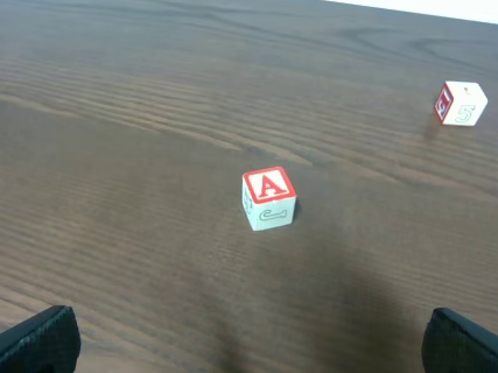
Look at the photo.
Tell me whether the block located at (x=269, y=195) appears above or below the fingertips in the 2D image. above
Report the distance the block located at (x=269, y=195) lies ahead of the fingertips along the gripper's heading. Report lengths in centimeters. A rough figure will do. 16 cm
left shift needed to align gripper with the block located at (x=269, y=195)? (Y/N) N
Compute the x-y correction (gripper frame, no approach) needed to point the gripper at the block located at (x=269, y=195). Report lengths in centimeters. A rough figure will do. 1 cm right; 4 cm down
